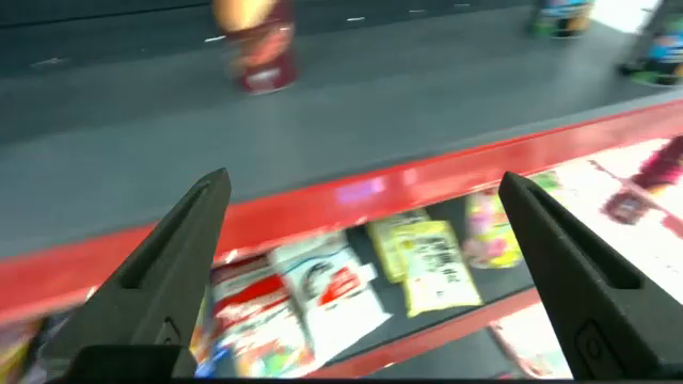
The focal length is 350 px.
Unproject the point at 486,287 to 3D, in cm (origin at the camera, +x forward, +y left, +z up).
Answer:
(66.7, -27.8, -17.1)

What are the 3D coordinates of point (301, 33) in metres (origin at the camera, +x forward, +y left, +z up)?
(0.486, 0.054, 0.229)

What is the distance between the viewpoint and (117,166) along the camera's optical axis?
0.29 m

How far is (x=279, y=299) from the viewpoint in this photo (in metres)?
0.59

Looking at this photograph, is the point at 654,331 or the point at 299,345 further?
the point at 299,345

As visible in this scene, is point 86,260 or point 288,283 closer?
point 86,260

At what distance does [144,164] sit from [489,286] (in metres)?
0.62

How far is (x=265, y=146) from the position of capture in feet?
1.00

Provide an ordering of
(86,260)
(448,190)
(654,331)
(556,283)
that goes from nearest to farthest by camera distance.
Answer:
(654,331) → (556,283) → (86,260) → (448,190)

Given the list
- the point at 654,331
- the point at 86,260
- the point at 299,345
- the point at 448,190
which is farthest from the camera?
the point at 299,345

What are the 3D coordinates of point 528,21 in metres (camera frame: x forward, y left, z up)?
(0.521, -0.282, 0.264)

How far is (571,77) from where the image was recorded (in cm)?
38.6

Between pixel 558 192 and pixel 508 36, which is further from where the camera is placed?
pixel 558 192

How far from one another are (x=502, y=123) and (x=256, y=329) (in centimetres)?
47.5

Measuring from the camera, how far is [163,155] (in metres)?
0.30

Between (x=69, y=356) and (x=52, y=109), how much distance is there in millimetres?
405

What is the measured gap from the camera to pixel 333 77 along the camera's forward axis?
15.63 inches

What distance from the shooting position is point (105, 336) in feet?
0.22

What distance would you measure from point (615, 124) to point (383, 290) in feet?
1.44

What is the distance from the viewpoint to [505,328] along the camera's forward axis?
98.6cm

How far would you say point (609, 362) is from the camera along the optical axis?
0.07 metres

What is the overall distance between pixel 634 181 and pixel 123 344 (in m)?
0.77

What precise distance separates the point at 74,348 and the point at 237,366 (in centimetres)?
55.6
